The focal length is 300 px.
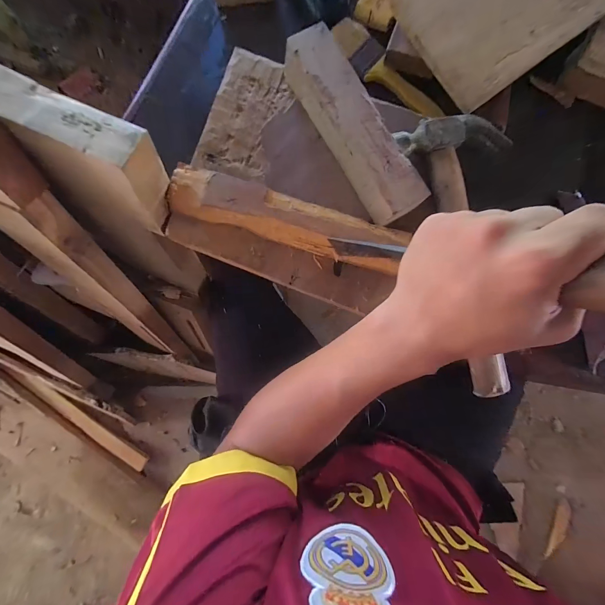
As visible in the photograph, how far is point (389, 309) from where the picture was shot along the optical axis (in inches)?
7.79

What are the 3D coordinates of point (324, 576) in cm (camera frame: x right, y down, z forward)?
(1.2, 15.6, 17.4)

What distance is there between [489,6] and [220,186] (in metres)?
0.336

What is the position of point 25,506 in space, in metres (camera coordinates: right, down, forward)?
(-0.825, 0.608, 0.909)

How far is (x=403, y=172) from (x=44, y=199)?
0.330m

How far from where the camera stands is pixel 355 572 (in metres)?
0.178

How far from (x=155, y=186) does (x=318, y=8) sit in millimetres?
280

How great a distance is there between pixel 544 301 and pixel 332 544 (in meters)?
0.192

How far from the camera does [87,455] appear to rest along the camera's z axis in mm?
899

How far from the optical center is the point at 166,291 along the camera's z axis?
534mm

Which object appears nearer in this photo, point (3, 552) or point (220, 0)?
point (220, 0)

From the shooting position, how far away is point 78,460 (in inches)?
35.08

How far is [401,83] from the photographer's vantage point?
1.121 ft

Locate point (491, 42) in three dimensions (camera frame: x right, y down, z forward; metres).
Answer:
(0.194, -0.266, 0.312)

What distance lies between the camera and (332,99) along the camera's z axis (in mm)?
281

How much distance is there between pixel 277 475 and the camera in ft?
0.816

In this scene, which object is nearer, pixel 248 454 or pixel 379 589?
pixel 379 589

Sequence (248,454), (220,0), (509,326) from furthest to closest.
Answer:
(220,0)
(248,454)
(509,326)

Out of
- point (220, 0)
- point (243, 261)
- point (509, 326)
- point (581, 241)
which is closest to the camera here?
point (581, 241)

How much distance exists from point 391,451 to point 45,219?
45.2 cm

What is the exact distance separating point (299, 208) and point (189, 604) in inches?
11.27

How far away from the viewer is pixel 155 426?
0.918 metres

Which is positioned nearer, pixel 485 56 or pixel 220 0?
pixel 485 56
